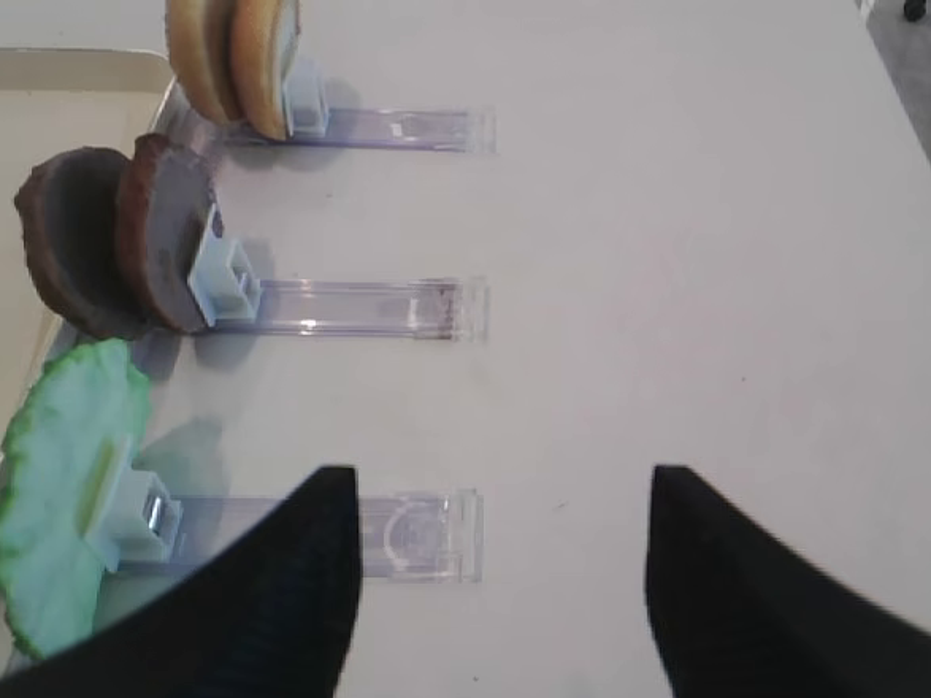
In the left-right direction, the meat patties near (x=122, y=238) is displaced from the claw by 14.0cm to the left.
In the eye-in-hand camera, the up/down gap between the gripper's aim and the meat patties near (x=122, y=238) is 0.9cm up.
The axial distance from the jaws to the meat patties near (x=122, y=238) is 18.6cm.
